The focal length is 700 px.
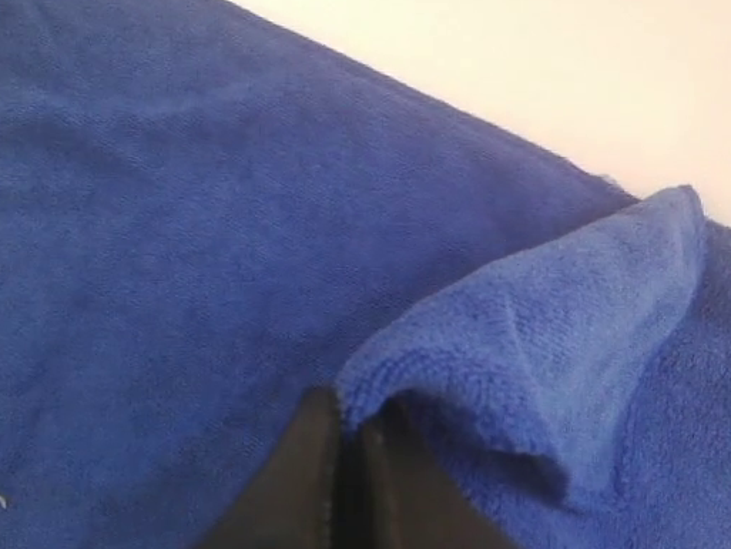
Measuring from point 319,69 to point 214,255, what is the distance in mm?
73

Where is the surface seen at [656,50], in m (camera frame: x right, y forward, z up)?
(0.096, 0.237, 0.074)

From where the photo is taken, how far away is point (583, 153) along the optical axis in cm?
23.4

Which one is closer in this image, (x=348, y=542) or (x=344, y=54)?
(x=348, y=542)

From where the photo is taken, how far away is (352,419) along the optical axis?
10.5cm

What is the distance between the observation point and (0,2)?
0.248 meters

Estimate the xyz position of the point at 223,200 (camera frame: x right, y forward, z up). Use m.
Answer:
(-0.048, 0.234, 0.025)

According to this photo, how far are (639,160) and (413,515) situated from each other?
0.185 metres

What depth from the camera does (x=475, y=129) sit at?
23.4cm

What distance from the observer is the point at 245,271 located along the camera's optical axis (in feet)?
0.757

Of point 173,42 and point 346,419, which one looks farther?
point 173,42

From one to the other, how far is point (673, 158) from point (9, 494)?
24.1 cm

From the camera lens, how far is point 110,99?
0.242 meters

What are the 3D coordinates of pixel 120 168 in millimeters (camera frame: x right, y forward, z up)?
(-84, 239, 36)

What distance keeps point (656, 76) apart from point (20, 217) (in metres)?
0.220

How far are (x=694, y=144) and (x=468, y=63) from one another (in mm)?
78

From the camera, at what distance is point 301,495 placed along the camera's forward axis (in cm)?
8.3

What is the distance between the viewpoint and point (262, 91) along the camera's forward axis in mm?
239

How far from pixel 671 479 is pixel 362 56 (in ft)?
0.533

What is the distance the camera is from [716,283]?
217 millimetres
